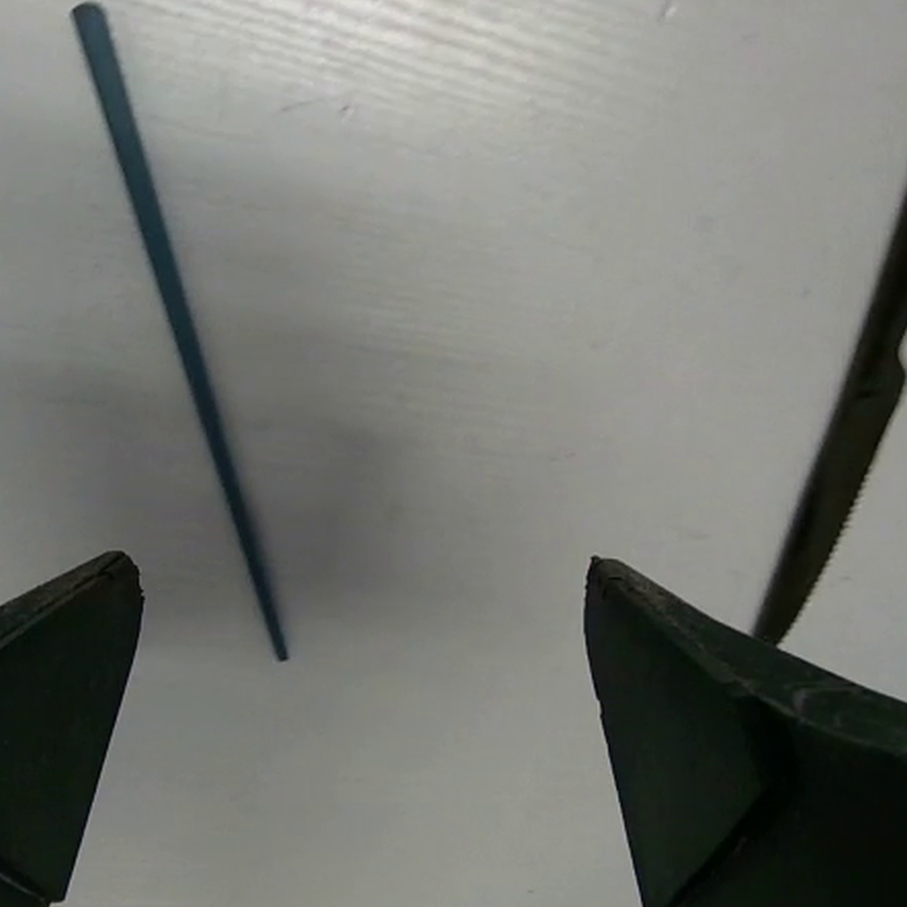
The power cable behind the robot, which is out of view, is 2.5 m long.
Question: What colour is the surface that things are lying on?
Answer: White or light grey

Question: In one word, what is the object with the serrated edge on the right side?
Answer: Knife

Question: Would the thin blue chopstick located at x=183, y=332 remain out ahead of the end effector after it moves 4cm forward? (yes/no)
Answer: Yes

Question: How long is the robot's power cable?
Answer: 2.5 m

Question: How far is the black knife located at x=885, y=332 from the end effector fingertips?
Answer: 19.2cm away.

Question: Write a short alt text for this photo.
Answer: A gripper's two fingers are held open above a table with a chopstick on it.

